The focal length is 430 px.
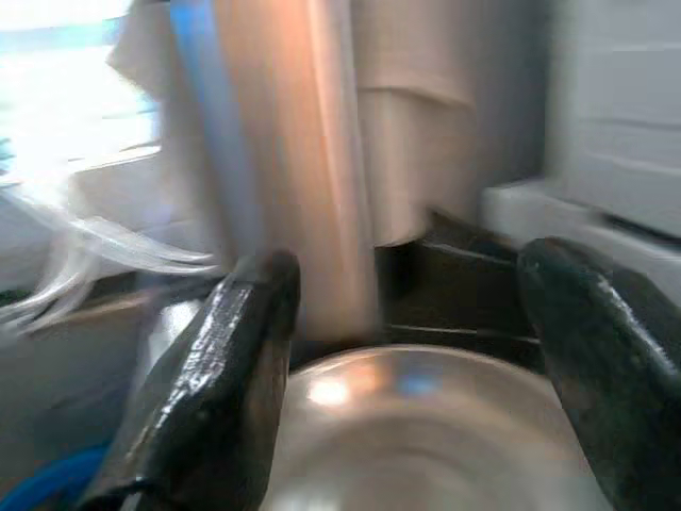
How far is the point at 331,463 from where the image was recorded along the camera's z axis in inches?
8.29

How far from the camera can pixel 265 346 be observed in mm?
64

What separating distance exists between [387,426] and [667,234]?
283 mm

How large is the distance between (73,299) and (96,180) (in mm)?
147

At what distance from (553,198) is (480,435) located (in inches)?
12.54

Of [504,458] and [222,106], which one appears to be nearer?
[504,458]

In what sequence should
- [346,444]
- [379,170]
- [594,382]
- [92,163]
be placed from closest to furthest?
[594,382] → [346,444] → [379,170] → [92,163]

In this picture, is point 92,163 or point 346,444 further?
point 92,163

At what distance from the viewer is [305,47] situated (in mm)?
218

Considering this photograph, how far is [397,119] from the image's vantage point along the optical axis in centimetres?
25.8

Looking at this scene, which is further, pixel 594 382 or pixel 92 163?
pixel 92 163

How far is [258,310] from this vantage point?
66mm

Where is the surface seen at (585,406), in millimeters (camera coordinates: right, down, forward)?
(42, 27, 72)

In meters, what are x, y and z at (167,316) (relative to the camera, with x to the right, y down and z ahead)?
(-0.143, 0.056, 0.351)

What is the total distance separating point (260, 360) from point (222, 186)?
0.686ft

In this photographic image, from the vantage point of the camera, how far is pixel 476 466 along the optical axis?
7.44 inches

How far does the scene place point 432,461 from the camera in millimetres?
199

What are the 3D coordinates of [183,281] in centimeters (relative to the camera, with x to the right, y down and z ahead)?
(-15.1, 3.2, 41.1)

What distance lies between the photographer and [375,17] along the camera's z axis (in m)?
0.227

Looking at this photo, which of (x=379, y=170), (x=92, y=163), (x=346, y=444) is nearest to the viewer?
(x=346, y=444)

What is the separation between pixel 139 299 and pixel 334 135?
0.995ft

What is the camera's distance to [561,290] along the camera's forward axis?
0.078 meters

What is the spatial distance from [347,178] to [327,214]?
0.024 m
